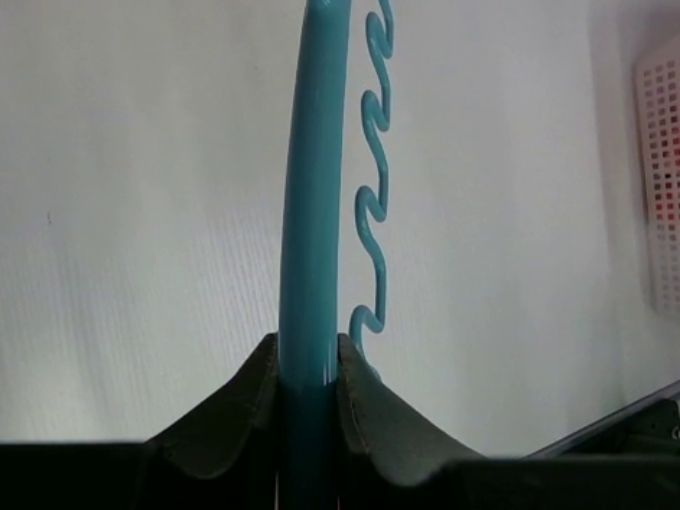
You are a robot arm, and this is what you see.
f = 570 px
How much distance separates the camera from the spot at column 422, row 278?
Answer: 18.1 in.
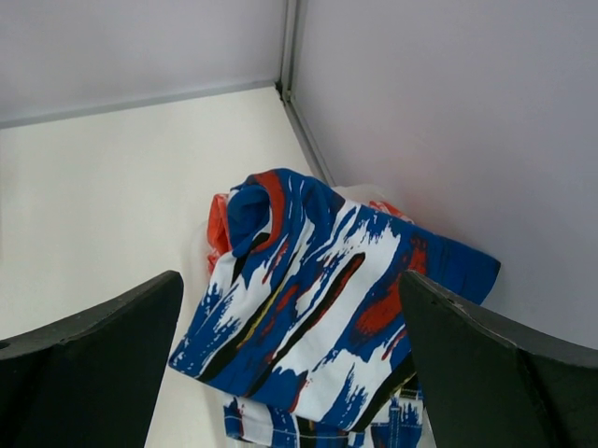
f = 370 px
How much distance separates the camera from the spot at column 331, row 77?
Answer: 22.0 in.
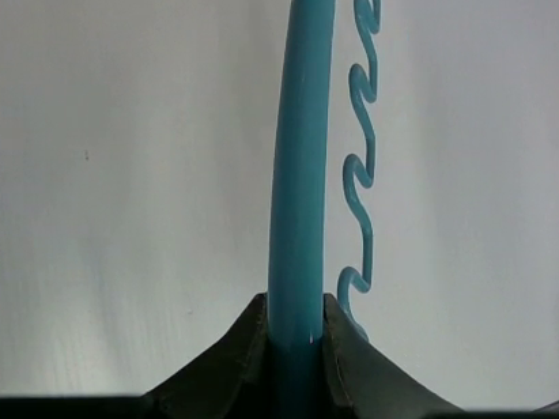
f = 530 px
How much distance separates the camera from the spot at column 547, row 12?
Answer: 19.5 in.
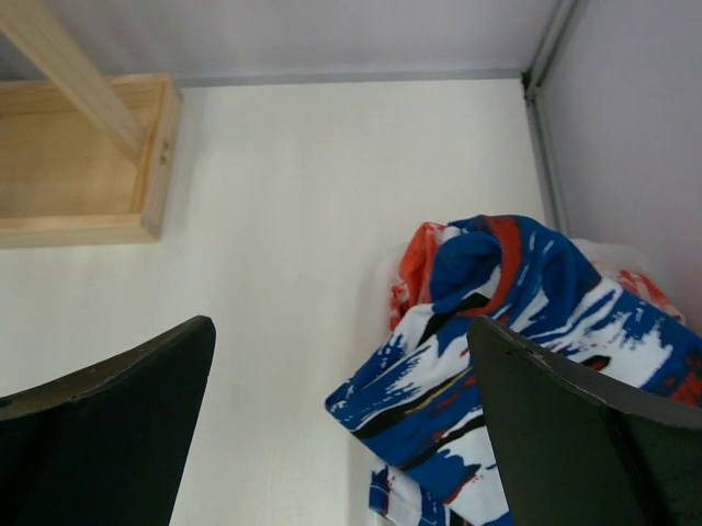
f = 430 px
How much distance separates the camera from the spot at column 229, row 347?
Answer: 19.3 in.
